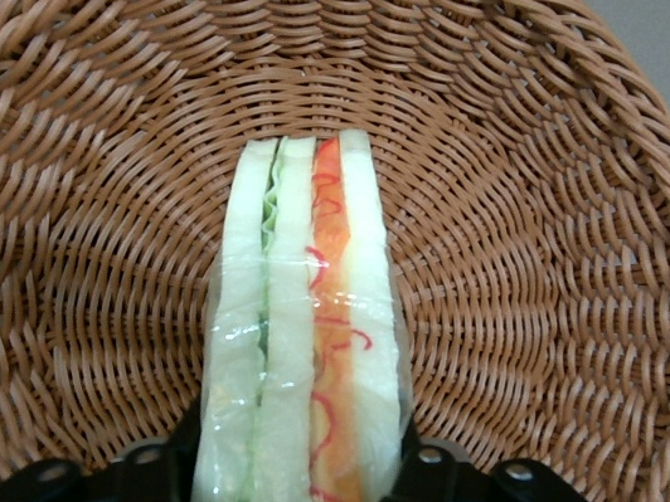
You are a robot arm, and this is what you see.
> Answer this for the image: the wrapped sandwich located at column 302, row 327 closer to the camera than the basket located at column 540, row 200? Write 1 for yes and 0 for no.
1
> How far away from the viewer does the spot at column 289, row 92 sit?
approx. 7.7 in
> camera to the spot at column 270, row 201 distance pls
approx. 5.9 in
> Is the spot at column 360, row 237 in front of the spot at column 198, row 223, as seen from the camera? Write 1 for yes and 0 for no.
1
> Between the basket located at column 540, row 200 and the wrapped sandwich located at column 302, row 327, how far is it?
approx. 5.2 in
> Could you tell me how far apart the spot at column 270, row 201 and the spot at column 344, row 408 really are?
approx. 2.7 in
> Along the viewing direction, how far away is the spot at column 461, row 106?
approx. 7.9 in
